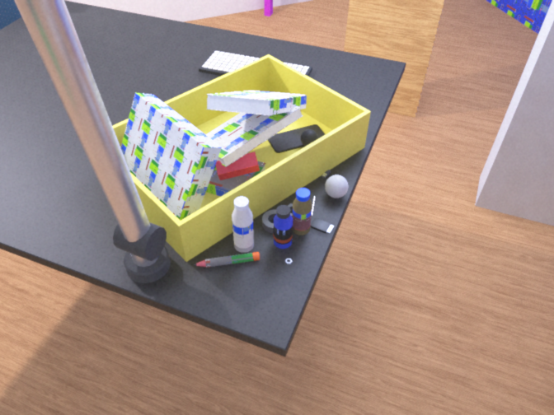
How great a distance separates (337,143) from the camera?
1263mm

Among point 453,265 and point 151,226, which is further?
point 453,265

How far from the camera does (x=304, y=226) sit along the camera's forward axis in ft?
3.710

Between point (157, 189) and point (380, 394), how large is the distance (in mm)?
1197

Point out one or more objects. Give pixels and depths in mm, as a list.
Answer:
- bottle (302,212): 1094 mm
- block (238,166): 1197 mm
- book (249,132): 1229 mm

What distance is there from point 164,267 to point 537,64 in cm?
167.6

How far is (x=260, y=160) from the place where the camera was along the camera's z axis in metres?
1.329

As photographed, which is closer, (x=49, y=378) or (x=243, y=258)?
(x=243, y=258)

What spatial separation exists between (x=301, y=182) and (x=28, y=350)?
55.59 inches

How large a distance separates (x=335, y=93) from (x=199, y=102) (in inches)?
15.03

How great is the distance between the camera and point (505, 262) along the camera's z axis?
2.267 metres

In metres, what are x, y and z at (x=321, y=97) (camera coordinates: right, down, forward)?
(0.124, -0.310, 1.393)

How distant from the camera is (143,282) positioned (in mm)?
1045

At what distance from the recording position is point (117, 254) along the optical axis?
3.627 feet

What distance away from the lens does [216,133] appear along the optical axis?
4.244 feet

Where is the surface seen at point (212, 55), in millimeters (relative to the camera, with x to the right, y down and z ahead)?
(-224, -525, 1693)

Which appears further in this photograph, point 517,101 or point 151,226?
point 517,101

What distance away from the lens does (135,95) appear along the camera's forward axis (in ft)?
3.894
